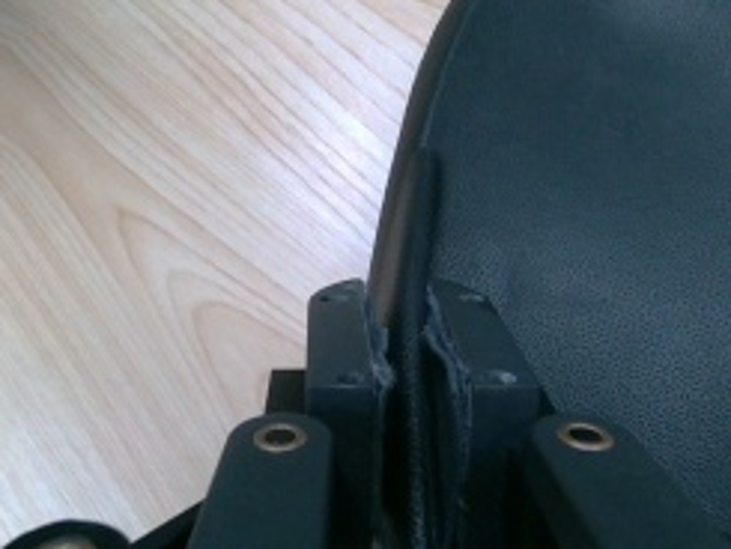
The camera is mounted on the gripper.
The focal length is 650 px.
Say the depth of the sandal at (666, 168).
The camera is 13.1 cm from the sandal at (666, 168).

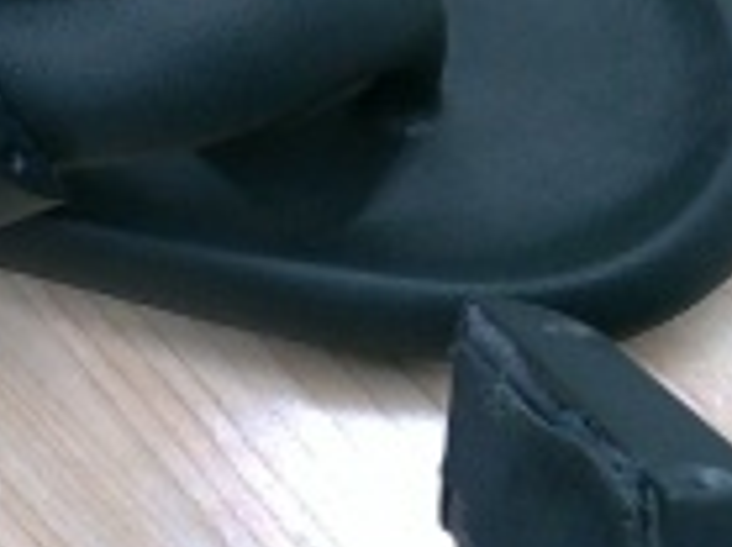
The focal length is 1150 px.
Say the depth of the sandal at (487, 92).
The camera is 19.5 cm from the sandal at (487, 92).

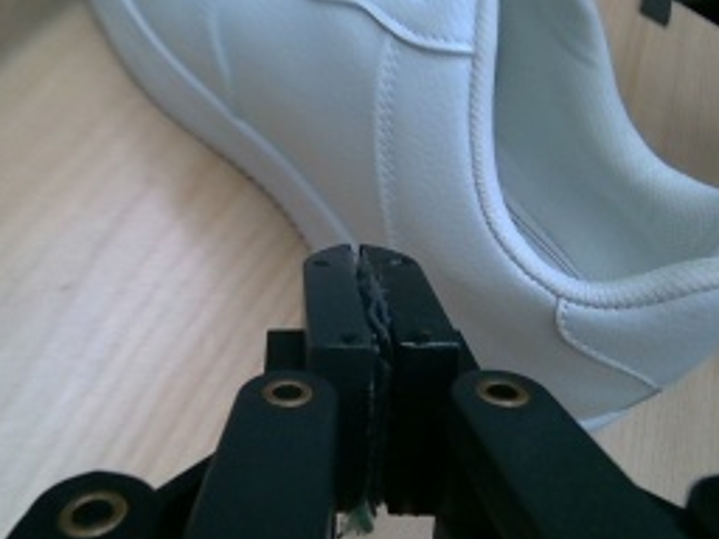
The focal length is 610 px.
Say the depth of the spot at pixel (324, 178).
The camera is 19.7 cm from the spot at pixel (324, 178).

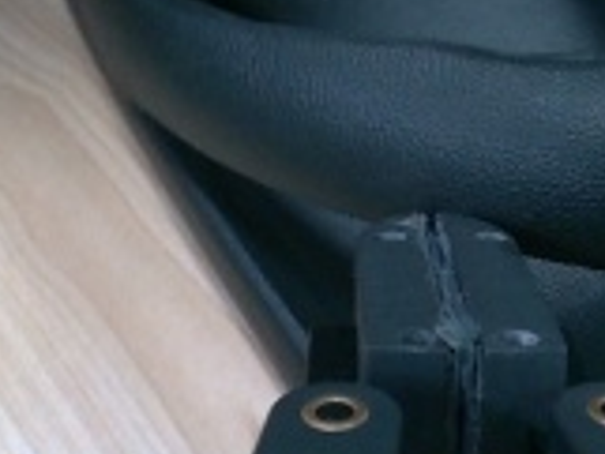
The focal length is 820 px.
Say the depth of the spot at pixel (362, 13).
The camera is 19.2 cm from the spot at pixel (362, 13).

